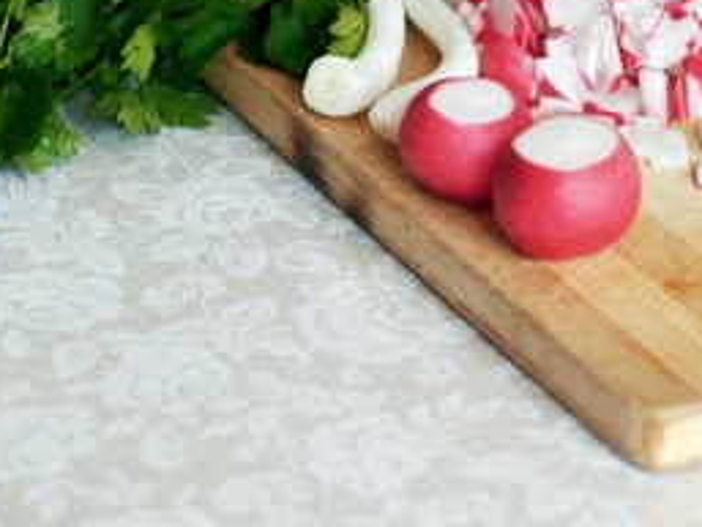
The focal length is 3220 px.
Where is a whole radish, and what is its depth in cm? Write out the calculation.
Location: (566, 187)
Edges: (506, 236), (626, 140)
Size in pixels = sqrt((626 - 506)^2 + (236 - 140)^2) = 154 px
True size: about 3.9 cm
Distance from the camera = focal length * true size / size in pixels = 3220 * 3.9 / 154 = 81.5 cm
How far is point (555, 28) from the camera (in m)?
0.899
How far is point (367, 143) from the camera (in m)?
0.870
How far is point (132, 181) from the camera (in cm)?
87.9
